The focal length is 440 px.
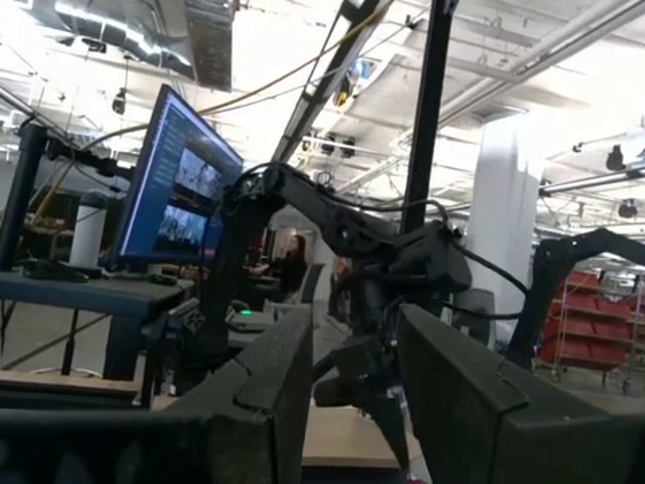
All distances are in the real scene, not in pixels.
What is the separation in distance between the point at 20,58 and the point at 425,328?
514.8 centimetres

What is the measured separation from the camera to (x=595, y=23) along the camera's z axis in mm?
2435

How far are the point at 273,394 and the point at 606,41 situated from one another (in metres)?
3.572

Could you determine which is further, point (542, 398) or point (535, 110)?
point (535, 110)

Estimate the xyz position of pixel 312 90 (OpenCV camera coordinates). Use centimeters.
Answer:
(-6.6, -95.9, 277.1)

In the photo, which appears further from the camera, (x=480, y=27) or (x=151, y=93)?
(x=151, y=93)

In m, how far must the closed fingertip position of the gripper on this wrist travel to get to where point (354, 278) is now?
0.368

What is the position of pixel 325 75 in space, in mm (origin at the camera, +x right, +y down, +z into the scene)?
(18, -969, 2550)

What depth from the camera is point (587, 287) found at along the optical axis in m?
4.070

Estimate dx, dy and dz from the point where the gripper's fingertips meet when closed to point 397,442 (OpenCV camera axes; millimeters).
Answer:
(67, 184, 329)

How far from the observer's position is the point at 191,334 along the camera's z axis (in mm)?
709

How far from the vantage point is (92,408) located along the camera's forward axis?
0.680m

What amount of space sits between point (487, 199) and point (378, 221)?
11.345ft

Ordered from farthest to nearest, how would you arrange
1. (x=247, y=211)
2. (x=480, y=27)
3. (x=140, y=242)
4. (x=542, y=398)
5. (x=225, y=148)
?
(x=480, y=27) → (x=225, y=148) → (x=140, y=242) → (x=247, y=211) → (x=542, y=398)

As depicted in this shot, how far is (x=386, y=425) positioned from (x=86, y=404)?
51.8cm

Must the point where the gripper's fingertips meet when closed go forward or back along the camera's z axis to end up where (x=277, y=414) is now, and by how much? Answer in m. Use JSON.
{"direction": "back", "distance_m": 0.049}

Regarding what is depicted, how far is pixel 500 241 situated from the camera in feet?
11.547

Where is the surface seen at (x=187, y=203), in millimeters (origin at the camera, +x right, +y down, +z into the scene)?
(-397, -112, 1272)

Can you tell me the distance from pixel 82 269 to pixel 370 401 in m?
0.956

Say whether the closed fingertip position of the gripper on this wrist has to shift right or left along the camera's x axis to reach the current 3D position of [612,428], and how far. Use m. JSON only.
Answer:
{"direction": "right", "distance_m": 0.017}

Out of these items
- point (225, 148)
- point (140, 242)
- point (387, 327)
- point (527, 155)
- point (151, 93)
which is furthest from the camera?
point (151, 93)

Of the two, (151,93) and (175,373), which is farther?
(151,93)

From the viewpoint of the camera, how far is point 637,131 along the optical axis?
3.569 m

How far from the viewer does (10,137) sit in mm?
4597

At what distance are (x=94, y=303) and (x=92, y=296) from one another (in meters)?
0.016

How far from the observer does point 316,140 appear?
477.0 centimetres

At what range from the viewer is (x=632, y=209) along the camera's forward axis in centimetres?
480.8
